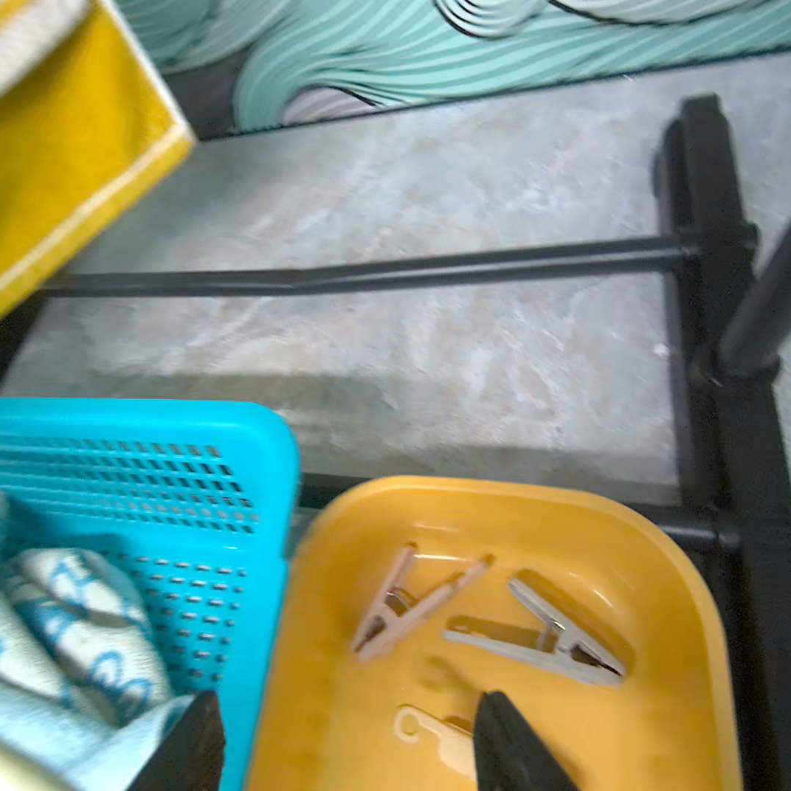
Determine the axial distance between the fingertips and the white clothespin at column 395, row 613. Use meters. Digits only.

0.131

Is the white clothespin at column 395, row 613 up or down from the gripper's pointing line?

down

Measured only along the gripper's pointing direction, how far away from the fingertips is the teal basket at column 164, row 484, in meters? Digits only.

0.171

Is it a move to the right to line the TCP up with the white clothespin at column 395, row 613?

Yes.

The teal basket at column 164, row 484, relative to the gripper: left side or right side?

left

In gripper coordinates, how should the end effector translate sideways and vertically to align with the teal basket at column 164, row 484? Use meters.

0.100 to the left, then 0.056 down

